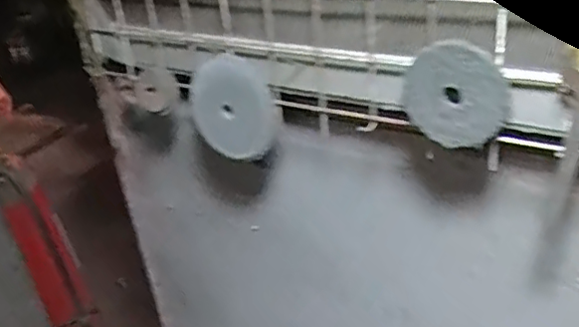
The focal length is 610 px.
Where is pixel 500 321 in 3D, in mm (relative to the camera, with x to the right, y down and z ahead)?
(226, 168, 648)

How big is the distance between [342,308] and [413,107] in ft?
1.15

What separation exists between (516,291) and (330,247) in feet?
0.73

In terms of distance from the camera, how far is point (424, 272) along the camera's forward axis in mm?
685

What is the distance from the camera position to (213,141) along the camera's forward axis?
2.205 ft

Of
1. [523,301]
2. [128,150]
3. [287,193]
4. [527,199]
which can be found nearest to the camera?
[527,199]

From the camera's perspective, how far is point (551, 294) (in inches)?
23.40

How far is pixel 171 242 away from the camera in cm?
89.2

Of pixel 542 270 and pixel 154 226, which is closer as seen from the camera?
pixel 542 270

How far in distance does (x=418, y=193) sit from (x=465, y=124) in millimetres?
150

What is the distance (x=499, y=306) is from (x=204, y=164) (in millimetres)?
382

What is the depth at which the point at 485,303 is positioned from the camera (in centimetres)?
64.7

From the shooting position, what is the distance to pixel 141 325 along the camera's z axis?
2.12 m

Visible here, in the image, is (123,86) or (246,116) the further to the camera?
(123,86)

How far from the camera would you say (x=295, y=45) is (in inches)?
23.10

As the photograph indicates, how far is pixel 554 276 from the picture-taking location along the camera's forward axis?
583 millimetres

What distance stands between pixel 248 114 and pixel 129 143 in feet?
0.82

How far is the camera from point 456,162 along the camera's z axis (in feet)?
1.90

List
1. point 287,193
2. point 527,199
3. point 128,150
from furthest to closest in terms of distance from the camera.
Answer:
point 128,150, point 287,193, point 527,199

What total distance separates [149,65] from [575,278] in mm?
490

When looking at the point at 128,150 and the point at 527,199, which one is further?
the point at 128,150

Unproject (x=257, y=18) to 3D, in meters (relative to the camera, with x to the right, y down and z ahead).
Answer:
(-0.032, -0.141, 0.594)

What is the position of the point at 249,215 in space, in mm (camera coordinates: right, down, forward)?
(-52, 68, 787)
